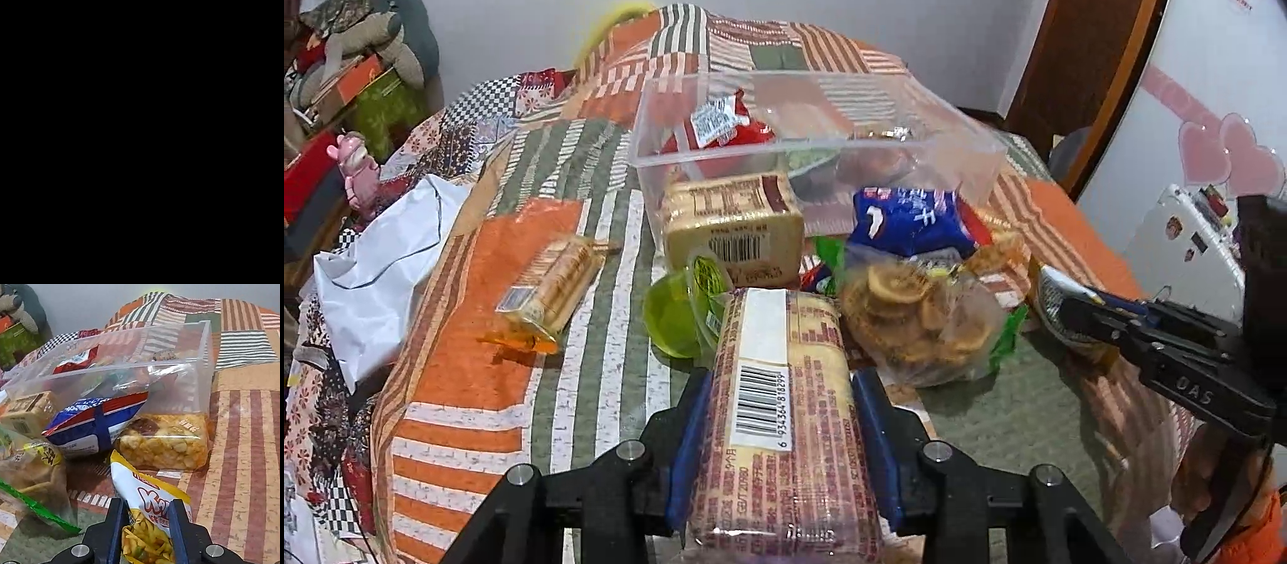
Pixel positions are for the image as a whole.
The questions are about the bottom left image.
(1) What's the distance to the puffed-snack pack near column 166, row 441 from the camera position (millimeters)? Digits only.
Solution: 179
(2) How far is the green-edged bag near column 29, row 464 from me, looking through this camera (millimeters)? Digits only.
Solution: 149
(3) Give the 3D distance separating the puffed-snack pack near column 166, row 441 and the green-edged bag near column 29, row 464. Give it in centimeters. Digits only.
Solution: 10.2
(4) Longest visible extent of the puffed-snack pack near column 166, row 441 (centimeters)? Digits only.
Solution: 7.4
